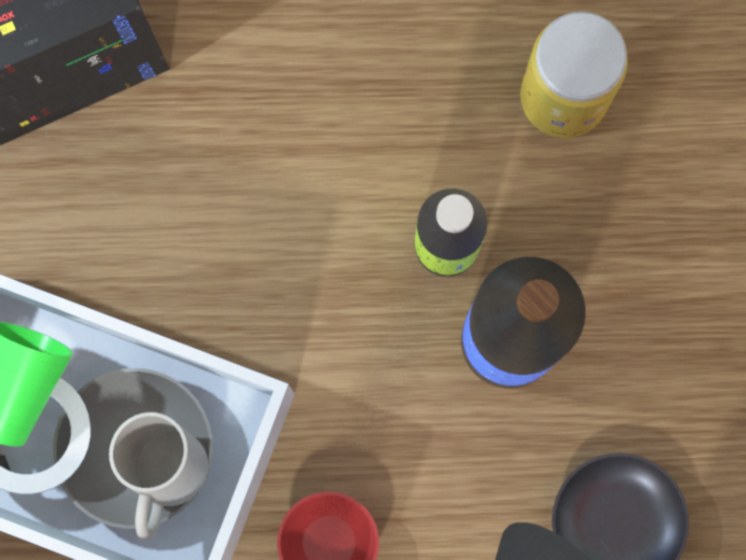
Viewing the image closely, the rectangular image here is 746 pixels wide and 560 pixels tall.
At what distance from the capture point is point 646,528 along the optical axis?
5.270ft

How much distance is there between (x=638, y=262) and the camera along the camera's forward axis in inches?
64.67

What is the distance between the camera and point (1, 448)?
1.619 meters

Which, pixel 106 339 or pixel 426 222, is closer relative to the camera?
pixel 426 222

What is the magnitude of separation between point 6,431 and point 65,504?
0.461 ft

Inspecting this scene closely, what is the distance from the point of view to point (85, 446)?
1.556 meters

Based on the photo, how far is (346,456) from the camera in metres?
1.620

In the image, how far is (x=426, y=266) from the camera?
1625 mm

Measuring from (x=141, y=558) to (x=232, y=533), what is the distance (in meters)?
0.134

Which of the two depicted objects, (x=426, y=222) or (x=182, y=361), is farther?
(x=182, y=361)

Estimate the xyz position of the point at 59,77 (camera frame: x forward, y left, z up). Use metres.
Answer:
(1.545, 0.273, 0.175)

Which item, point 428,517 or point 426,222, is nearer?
point 426,222

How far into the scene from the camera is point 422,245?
5.046 feet

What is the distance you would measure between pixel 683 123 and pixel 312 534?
51.2 cm

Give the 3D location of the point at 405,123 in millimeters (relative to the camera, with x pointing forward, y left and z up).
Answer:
(1661, -30, 146)

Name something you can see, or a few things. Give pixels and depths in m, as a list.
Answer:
- bowl [622, 510]: 1.609 m
- bottle [449, 231]: 1.482 m

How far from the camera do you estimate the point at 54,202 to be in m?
1.652

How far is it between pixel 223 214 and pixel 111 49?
20.1 cm
